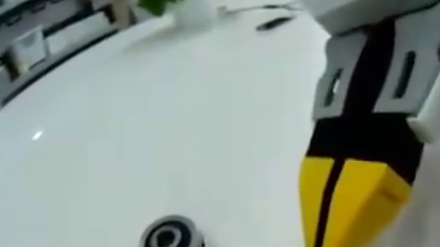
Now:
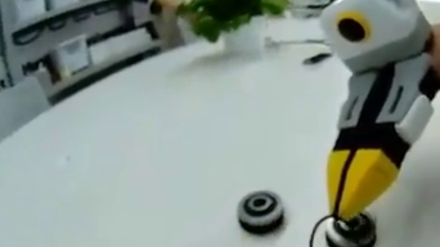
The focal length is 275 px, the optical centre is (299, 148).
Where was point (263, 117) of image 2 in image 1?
[198, 98]
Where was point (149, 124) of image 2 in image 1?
[76, 118]
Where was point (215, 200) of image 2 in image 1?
[123, 225]
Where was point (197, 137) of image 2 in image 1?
[119, 131]
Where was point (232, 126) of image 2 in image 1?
[160, 113]
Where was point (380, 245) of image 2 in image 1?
out of view
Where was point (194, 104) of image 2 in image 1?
[126, 89]
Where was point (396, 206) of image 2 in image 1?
hidden
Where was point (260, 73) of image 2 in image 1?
[207, 45]
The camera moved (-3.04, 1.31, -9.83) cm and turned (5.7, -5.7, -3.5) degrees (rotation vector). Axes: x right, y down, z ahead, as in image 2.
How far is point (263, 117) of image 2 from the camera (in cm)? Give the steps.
Same point in image 1: (198, 98)
Lens distortion: too large to triangulate
Estimated depth: about 43.1 cm
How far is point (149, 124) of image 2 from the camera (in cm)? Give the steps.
Same point in image 1: (76, 118)
Lens distortion: too large to triangulate
Estimated depth: about 45.1 cm
